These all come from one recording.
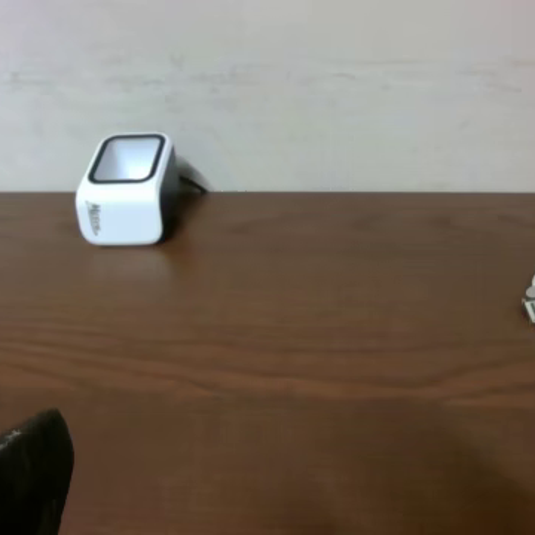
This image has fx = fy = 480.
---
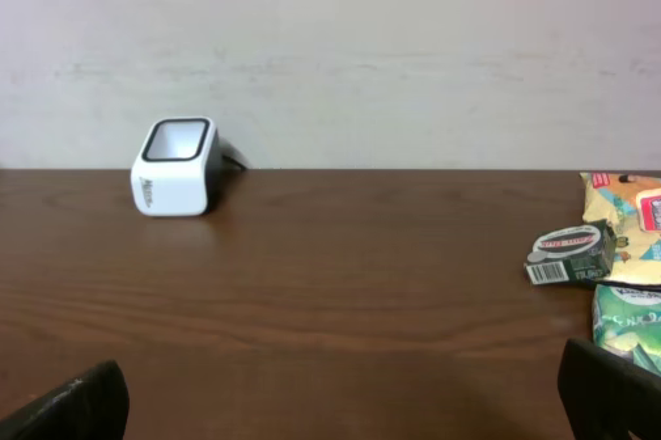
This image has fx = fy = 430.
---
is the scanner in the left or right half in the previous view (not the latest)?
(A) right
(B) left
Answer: B
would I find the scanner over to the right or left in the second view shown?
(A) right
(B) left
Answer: B
